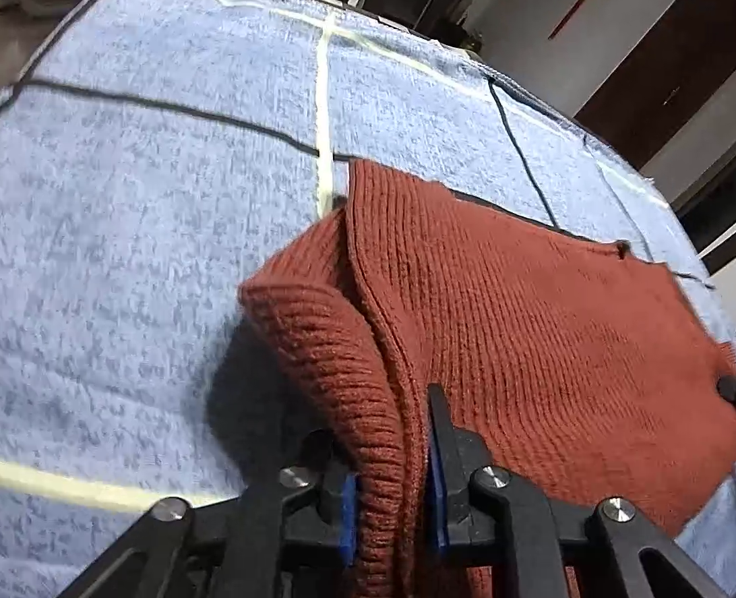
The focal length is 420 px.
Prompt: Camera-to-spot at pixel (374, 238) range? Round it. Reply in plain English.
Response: The spot at pixel (374, 238) sits 14 cm from the camera.

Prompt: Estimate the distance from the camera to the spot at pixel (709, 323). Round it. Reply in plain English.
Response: The spot at pixel (709, 323) lies at roughly 33 cm from the camera.

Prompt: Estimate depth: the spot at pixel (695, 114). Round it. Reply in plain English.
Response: Along the camera's viewing axis, the spot at pixel (695, 114) is 200 cm out.

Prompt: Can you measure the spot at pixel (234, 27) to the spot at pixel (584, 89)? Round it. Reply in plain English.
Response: The distance separating the spot at pixel (234, 27) and the spot at pixel (584, 89) is roughly 242 cm.

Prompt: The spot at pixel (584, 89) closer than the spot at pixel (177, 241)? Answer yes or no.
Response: No.

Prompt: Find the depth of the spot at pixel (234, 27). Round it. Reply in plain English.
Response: From the viewpoint of this photo, the spot at pixel (234, 27) is 22 cm away.

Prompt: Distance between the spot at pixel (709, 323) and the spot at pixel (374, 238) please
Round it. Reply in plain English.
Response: A straight line from the spot at pixel (709, 323) to the spot at pixel (374, 238) would be 41 cm long.

